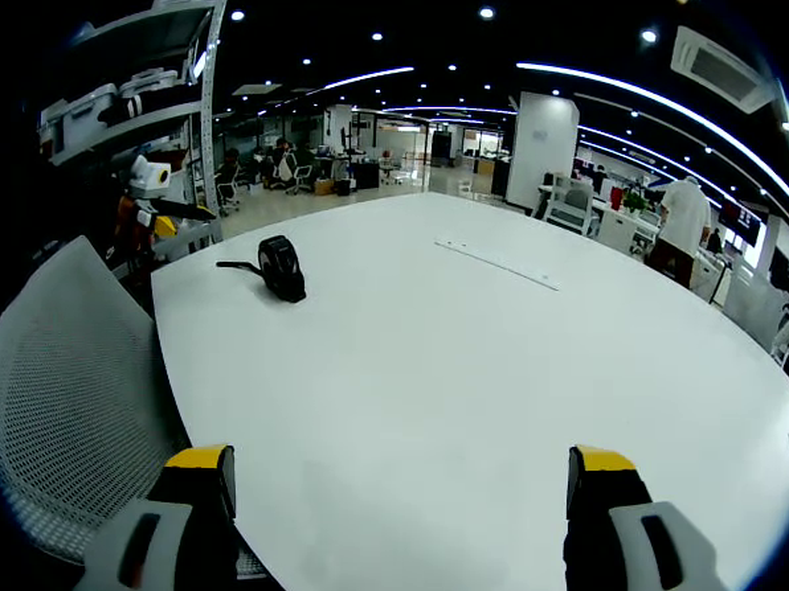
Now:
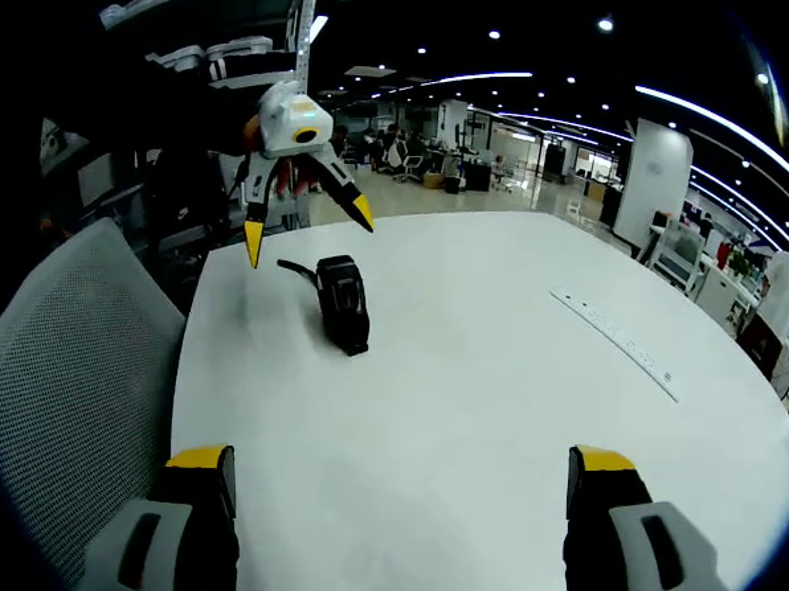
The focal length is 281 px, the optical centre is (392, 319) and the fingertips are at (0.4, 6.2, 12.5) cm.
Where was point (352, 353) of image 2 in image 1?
[295, 300]
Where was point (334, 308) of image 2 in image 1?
[278, 271]
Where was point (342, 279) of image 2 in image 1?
[281, 248]
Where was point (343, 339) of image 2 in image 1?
[288, 292]
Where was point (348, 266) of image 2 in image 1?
[284, 240]
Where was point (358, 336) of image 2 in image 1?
[297, 289]
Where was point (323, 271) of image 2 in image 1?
[267, 247]
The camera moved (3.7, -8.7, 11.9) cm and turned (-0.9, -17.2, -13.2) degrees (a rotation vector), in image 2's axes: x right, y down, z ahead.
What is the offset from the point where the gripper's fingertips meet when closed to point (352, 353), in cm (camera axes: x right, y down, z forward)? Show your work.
Match in image 1: (295, 300)
Lens distortion: small
With the camera's turn undone = (295, 300) rotated by (0.9, 17.2, 13.2) degrees = (389, 286)
Shift in y = 286 − 353 = -67 px
Pixels from centre = 286 − 319 = -33 px
Depth = (focal length × move down − pixels from centre × move ahead) ÷ shift = (281 × (-8.7) − (-33) × 11.9) ÷ (-67) = (-2444.7 − (-392.7)) ÷ (-67) = -2052 ÷ (-67) = 30.6 cm
Right of the camera = (x − centre x) × depth ÷ focal length = (352 − 392) × 30.6 ÷ 281 = -4.4 cm
Down from the camera = (y − centre y) × depth ÷ focal length = (353 − 319) × 30.6 ÷ 281 = 3.7 cm
From the fingertips = (right, down, depth) − fingertips = (-4.4, 3.7, 30.6) − (0.4, 6.2, 12.5) = (-4.8, -2.5, 18.1) cm
Between the fingers? no
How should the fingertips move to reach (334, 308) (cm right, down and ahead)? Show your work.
Match in image 1: (278, 271)
Lens distortion: too large to triangulate
Estimated depth ≈ 29.4 cm
Right of the camera = (x − centre x) × depth ÷ focal length = (334 − 392) × 29.4 ÷ 281 = -6.1 cm
Down from the camera = (y − centre y) × depth ÷ focal length = (308 − 319) × 29.4 ÷ 281 = -1.2 cm
From the fingertips = (right, down, depth) − fingertips = (-6.1, -1.2, 29.4) − (0.4, 6.2, 12.5) = (-6.5, -7.4, 16.9) cm
Between the fingers? no
